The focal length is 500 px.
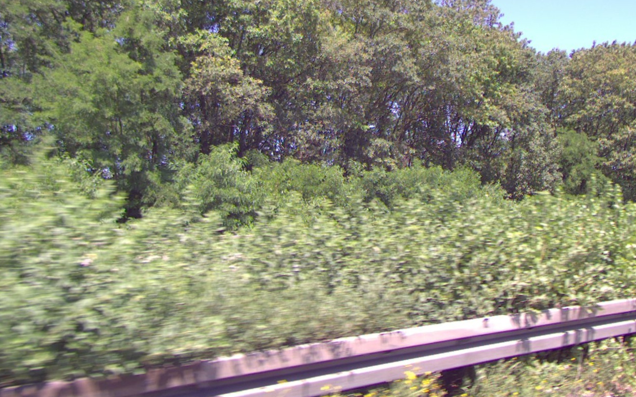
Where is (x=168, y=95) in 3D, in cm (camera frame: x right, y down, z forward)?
(-782, -519, 2625)

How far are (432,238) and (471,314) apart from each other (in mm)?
618

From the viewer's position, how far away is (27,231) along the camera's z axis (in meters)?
2.08

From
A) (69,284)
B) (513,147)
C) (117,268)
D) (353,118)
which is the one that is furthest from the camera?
(513,147)

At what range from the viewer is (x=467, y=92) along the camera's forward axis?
3980 centimetres

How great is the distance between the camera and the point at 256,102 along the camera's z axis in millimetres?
33984

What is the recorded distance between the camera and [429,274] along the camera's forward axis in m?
3.91

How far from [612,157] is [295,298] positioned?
56.5 metres

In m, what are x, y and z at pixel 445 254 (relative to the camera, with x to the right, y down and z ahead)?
(0.90, 0.38, 3.58)

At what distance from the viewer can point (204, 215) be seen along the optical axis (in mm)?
3495

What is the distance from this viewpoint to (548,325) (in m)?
3.82

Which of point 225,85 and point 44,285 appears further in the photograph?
point 225,85

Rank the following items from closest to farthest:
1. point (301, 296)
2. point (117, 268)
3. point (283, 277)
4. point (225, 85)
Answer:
point (117, 268) → point (301, 296) → point (283, 277) → point (225, 85)

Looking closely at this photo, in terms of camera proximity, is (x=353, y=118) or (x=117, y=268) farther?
(x=353, y=118)

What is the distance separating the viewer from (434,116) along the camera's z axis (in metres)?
45.3

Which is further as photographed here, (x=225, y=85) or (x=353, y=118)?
(x=353, y=118)

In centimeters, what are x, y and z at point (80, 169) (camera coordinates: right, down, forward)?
(-1129, -132, 2378)

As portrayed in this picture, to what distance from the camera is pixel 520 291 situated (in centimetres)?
360

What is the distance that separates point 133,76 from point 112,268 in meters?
23.7

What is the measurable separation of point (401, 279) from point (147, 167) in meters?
23.8

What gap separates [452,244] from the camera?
3814 mm

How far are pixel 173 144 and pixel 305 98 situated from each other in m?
12.6

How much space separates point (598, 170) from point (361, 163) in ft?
98.1
